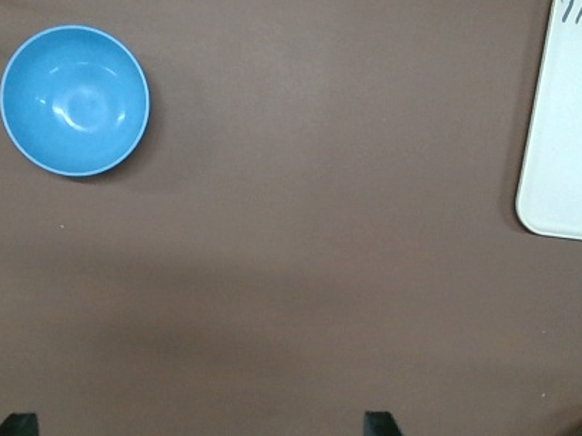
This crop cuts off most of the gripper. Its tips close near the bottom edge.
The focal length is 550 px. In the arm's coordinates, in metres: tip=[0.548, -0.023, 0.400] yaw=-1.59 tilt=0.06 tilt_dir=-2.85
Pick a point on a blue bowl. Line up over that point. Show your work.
Blue bowl: at (74, 89)
Where the gripper would land: (221, 218)
Error right in the image ≈ -0.140 m
Error up in the image ≈ 0.130 m
Image right, in the arm's axes = (cos(yaw), sin(yaw)) = (cos(-1.59), sin(-1.59)) = (-0.019, -1.000)
Image up, in the arm's axes = (-sin(yaw), cos(yaw)) = (1.000, -0.019)
Move = error right × image right + error up × image up = -0.140 × (-0.019, -1.000) + 0.130 × (1.000, -0.019) = (0.133, 0.138) m
New position = tip + move = (0.548, -0.023) + (0.133, 0.138) = (0.681, 0.115) m
Distance to move = √(0.133² + 0.138²) = 0.192 m
Lined up before the move (within 0.02 m)? 0.192 ≥ 0.02, so no
